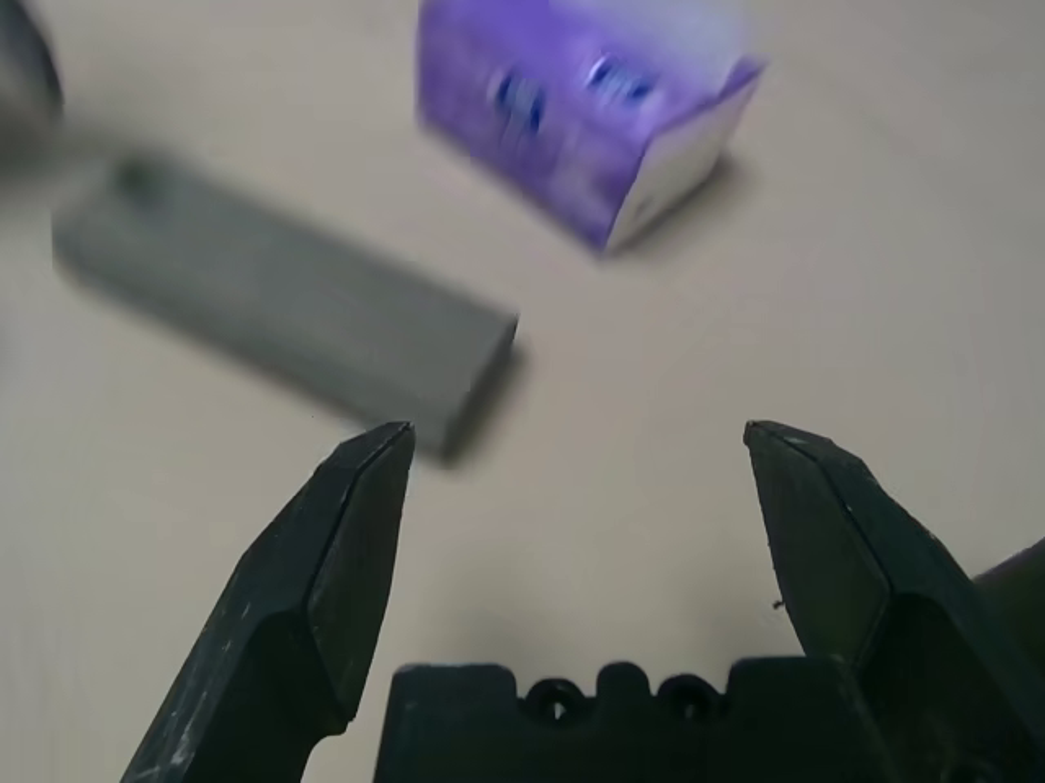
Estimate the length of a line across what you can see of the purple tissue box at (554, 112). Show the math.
Real size ≈ 14.2 cm
Edge pixels: (419, 68), (712, 164)
Size in the image = √((712 - 419)² + (164 - 68)²) = 308 px
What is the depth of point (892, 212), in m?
0.341
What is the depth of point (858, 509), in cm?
8.9
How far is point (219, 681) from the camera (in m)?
0.067
